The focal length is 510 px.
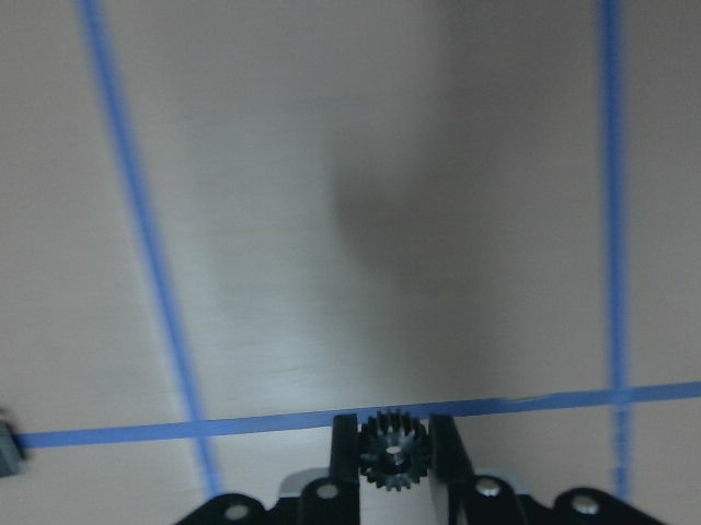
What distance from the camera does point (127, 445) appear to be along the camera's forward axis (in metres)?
0.29

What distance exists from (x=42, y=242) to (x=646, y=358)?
0.33 metres

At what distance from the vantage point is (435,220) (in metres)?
0.26

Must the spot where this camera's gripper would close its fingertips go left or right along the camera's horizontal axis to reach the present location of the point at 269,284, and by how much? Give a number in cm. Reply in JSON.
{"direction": "left", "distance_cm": 5.7}

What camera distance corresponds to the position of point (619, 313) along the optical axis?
0.27 metres

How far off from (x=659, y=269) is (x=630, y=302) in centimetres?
2.2

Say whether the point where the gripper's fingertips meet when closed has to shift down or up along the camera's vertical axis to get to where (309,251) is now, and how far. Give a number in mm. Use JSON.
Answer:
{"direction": "up", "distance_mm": 65}

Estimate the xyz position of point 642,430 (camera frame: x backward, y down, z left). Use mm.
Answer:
(-290, 95, -165)

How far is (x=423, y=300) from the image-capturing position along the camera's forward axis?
0.27 meters

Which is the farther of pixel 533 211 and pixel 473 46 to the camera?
pixel 533 211

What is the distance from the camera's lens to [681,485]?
0.30 metres

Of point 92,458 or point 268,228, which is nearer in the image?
point 268,228

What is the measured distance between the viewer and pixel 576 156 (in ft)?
0.82

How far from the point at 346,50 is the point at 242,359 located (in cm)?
16.9

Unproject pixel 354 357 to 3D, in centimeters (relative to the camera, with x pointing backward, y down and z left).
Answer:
(-28.0, 5.1, -0.1)

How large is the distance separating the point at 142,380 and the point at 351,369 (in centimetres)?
11.7

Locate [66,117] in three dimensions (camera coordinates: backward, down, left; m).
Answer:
(-0.248, -0.072, 0.140)

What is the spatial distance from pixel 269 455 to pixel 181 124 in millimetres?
190

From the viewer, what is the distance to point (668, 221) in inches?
10.16

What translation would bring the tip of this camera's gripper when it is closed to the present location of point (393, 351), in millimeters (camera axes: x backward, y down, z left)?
(-118, -10, -10)

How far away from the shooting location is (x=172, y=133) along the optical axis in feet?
0.82

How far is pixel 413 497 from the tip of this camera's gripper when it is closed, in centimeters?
3.7

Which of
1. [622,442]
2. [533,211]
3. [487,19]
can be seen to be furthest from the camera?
[622,442]

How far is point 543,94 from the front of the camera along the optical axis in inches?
9.57

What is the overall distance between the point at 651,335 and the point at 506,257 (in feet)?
0.30

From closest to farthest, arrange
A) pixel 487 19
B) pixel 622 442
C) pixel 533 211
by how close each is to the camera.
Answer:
pixel 487 19
pixel 533 211
pixel 622 442
